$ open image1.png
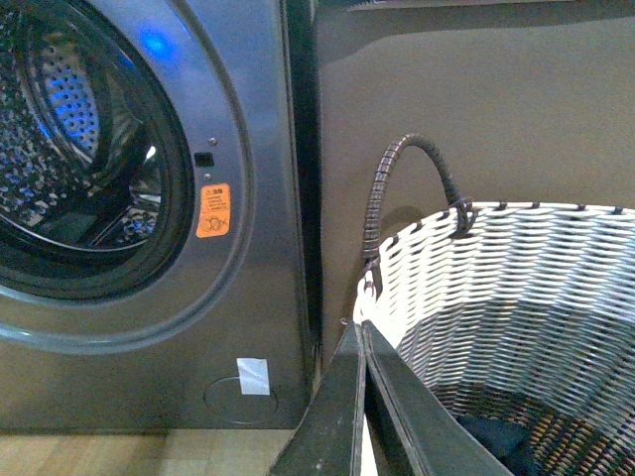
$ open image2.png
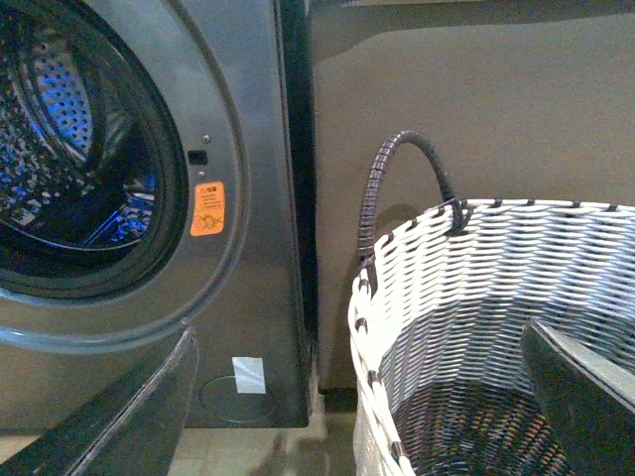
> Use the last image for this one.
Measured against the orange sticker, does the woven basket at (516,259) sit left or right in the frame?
Right.
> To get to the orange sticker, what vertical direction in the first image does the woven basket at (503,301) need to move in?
Up.
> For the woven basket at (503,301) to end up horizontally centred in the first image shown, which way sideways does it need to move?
Left.
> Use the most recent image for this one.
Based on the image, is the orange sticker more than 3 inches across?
No.
